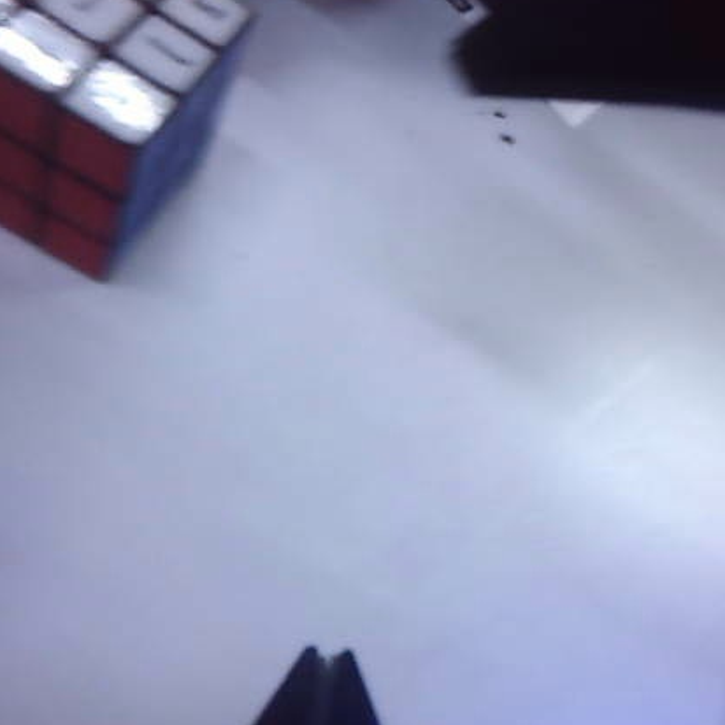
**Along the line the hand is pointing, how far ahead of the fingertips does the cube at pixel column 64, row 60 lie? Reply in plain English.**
Still 10.7 cm.

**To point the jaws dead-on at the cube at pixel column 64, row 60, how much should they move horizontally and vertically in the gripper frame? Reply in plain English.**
I'd say 6.2 cm to the left and 5.0 cm up.

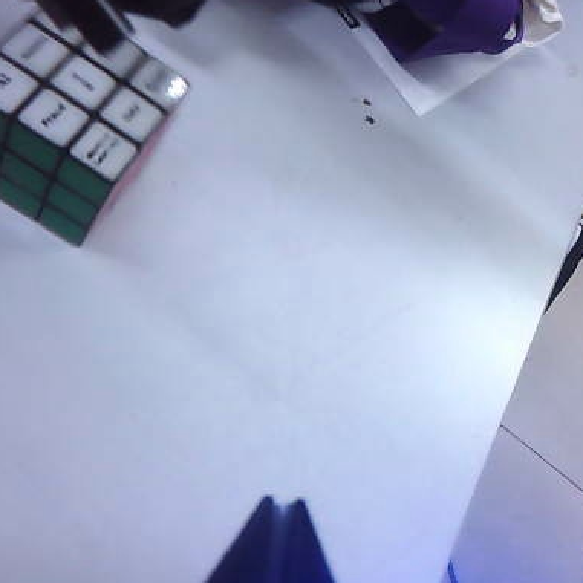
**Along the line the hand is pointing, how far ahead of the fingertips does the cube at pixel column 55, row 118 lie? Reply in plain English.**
Still 15.6 cm.

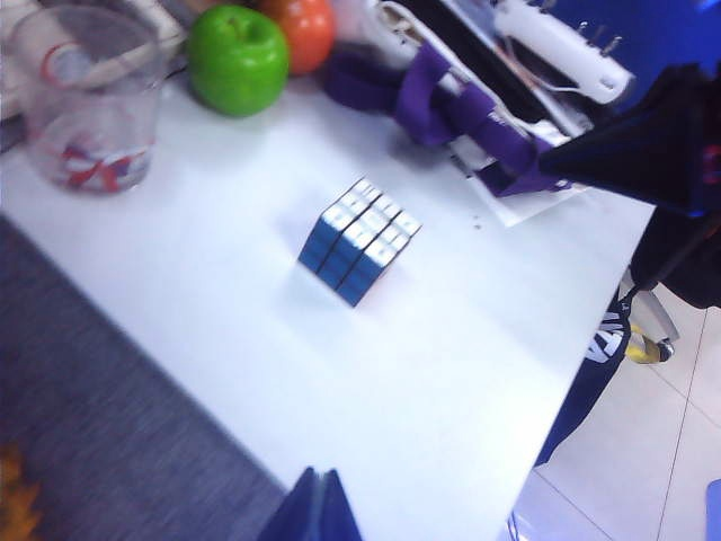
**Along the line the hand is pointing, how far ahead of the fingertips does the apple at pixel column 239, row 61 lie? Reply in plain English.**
Still 34.6 cm.

